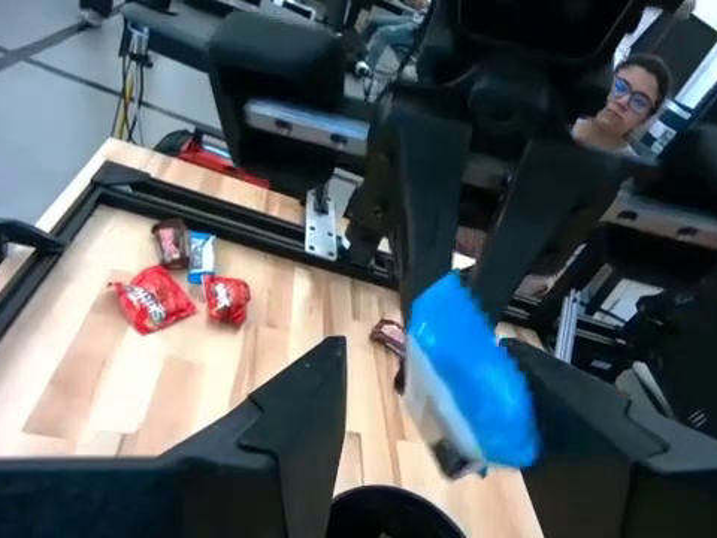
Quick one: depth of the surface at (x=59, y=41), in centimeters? 293.1
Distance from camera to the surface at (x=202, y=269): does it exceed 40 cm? yep
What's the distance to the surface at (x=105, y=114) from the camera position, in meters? 2.477
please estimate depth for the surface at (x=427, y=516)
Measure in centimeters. 36.5
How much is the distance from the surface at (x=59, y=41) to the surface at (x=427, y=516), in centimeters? 350.1
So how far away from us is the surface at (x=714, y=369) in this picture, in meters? 2.284
